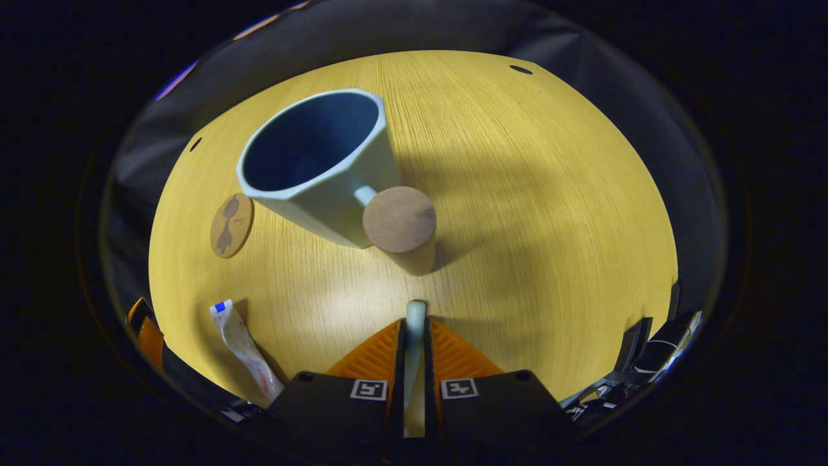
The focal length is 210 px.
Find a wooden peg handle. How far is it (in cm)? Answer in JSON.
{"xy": [398, 215], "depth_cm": 5.9}
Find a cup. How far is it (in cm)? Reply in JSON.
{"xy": [317, 162], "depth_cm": 13.0}
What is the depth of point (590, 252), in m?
0.15
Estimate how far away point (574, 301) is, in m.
0.14
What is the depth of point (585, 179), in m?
0.17
